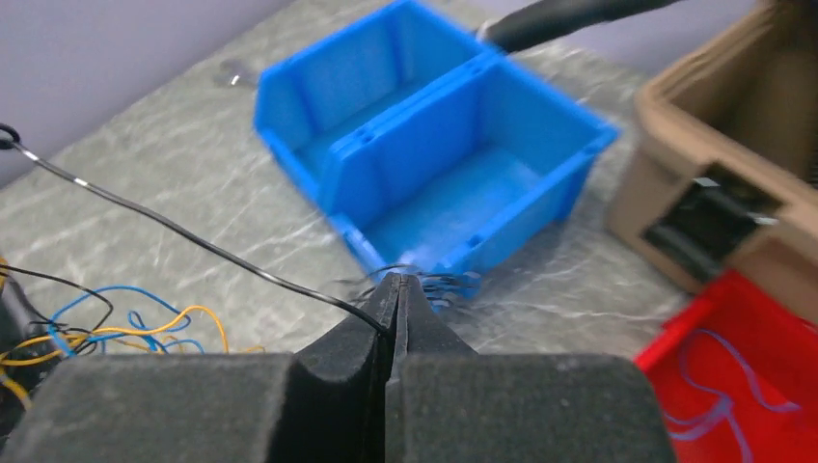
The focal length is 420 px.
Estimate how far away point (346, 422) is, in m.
0.052
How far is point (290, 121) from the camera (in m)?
0.495
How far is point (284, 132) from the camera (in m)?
0.499
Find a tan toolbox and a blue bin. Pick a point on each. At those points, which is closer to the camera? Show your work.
Tan toolbox: at (714, 209), depth ≈ 28.0 cm
Blue bin: at (438, 149), depth ≈ 45.8 cm
Compare the depths: 28.0 < 45.8
Answer: tan toolbox
